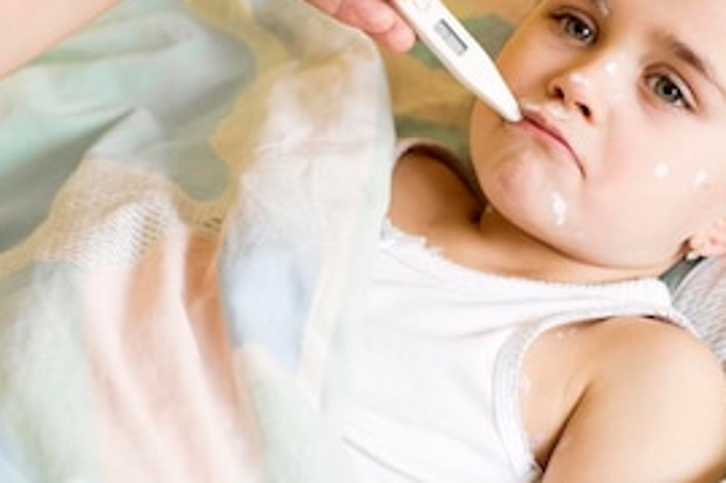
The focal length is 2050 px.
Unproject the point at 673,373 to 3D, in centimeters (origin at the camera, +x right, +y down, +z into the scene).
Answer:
(20, 8, 130)

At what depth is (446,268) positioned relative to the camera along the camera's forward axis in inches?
55.1

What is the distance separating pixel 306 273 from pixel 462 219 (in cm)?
19

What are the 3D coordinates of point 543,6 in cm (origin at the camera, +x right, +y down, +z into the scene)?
(13, -17, 146)

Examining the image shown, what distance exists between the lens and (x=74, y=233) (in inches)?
53.8

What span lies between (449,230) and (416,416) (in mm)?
172

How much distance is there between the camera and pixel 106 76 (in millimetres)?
1613

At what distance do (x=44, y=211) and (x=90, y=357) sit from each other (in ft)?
0.88

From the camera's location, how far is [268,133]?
143cm

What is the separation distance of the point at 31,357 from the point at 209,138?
0.30 m

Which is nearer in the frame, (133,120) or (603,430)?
(603,430)

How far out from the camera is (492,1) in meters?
1.64

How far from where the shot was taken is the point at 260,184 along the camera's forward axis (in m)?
1.37

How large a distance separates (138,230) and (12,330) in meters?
0.13

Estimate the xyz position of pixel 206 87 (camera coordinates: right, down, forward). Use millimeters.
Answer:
(-123, -121, 1609)

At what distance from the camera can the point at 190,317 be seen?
4.31 ft

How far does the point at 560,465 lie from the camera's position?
4.19ft

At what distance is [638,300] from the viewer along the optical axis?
1.37 m

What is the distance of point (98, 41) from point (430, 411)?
0.50 metres
